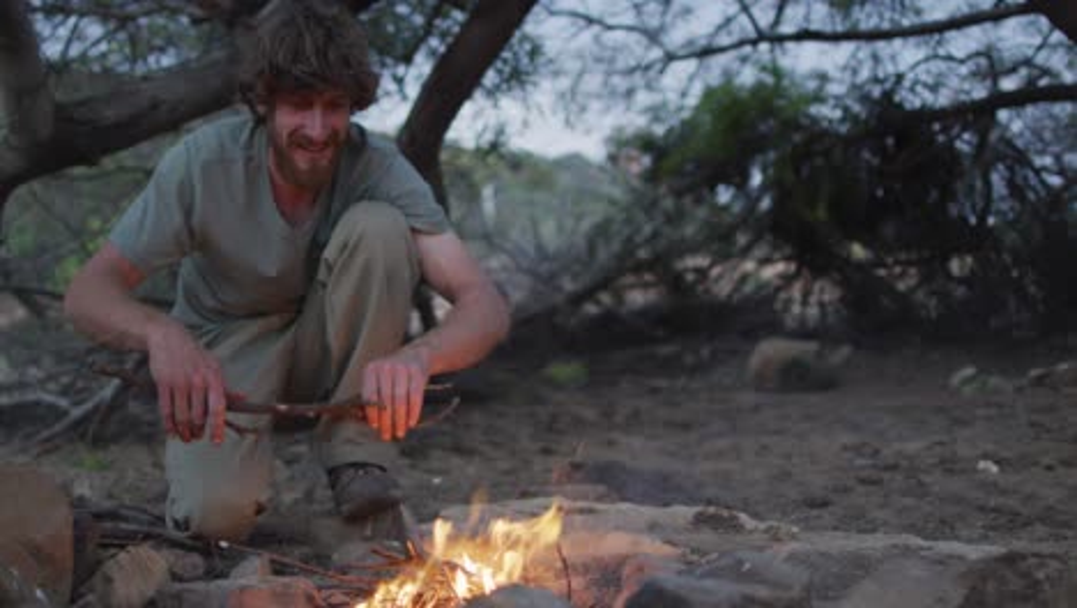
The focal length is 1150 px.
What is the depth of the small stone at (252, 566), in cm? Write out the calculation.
Endpoints: (229, 573), (272, 570)
Actual size ≈ 9.2 cm
Size in the image = √((272 − 229)² + (573 − 570)²) = 43 px
Distance = focal length × actual size ÷ size in the image = 1150 × 9.2 ÷ 43 = 246.0 cm
